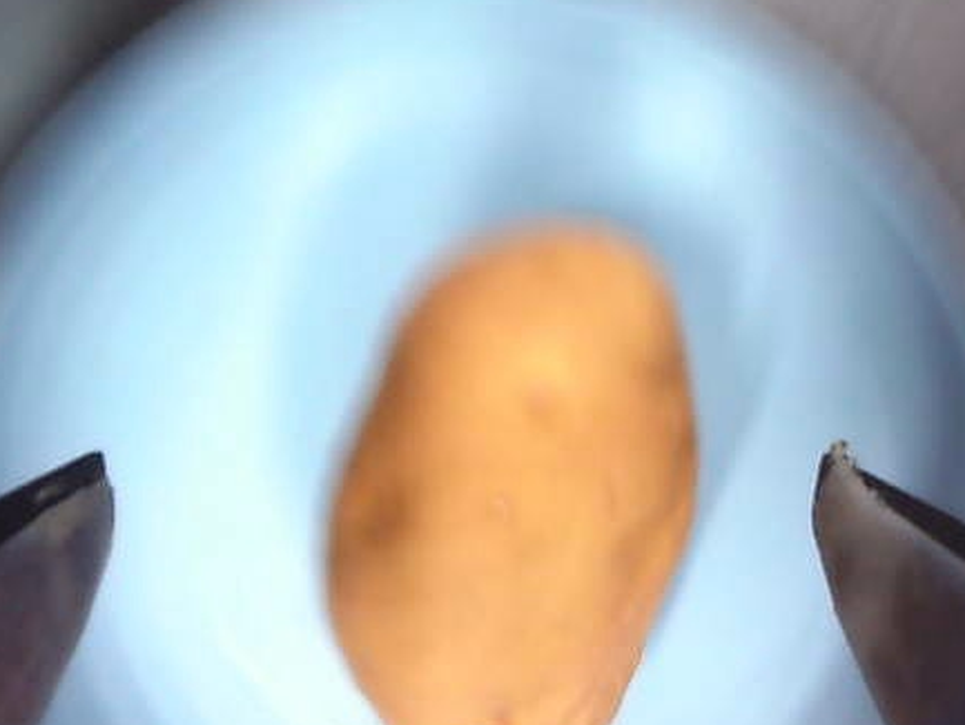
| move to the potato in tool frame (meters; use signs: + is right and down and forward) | [0.01, 0.01, 0.02] |
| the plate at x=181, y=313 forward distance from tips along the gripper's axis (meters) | 0.09 |
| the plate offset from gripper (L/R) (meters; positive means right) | -0.06 |
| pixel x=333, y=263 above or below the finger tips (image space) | above |
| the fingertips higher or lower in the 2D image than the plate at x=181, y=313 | lower |
